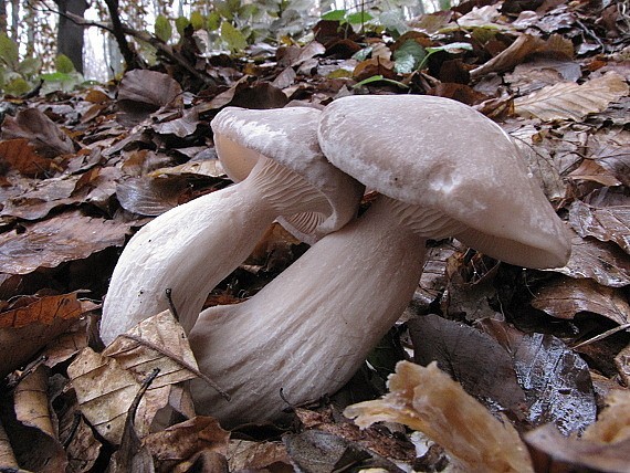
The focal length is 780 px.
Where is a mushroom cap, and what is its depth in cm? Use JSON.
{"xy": [447, 170], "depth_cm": 21.7}
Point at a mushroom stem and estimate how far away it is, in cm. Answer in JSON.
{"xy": [308, 319], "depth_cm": 26.1}
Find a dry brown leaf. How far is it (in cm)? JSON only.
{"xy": [573, 98], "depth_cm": 43.6}
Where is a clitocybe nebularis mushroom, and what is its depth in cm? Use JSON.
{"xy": [373, 251], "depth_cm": 26.5}
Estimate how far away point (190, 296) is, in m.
0.271
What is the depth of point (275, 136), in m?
0.246
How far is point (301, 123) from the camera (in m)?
0.252
